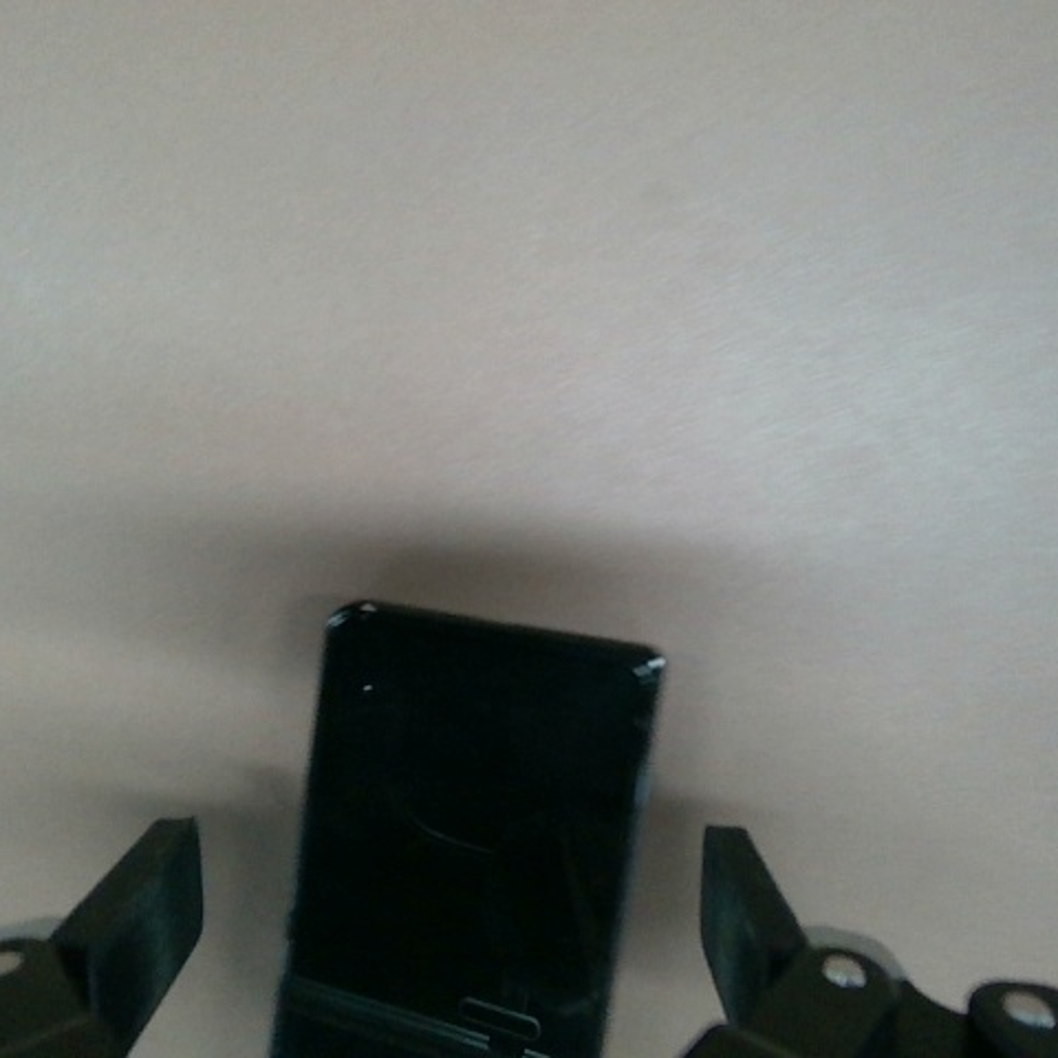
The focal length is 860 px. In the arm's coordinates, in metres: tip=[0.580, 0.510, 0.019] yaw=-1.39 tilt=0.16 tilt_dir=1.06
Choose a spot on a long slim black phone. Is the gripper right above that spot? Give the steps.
Long slim black phone: pixel (468, 838)
Where the gripper would land: (471, 815)
Gap right in the image ≈ -0.001 m
Gap up in the image ≈ -0.005 m
Image right, in the arm's axes = (cos(yaw), sin(yaw)) = (cos(-1.39), sin(-1.39)) = (0.180, -0.984)
Image up, in the arm's axes = (-sin(yaw), cos(yaw)) = (0.984, 0.180)
Move = gap right × image right + gap up × image up = -0.001 × (0.180, -0.984) + (-0.005) × (0.984, 0.180) = (-0.005, 0.000) m
Target = tip + move = (0.580, 0.510) + (-0.005, 0.000) = (0.575, 0.510) m
Length of the move = √((-0.005)² + 0.000²) = 0.005 m
Lined up (within 0.02 m)? 0.005 < 0.02, so yes
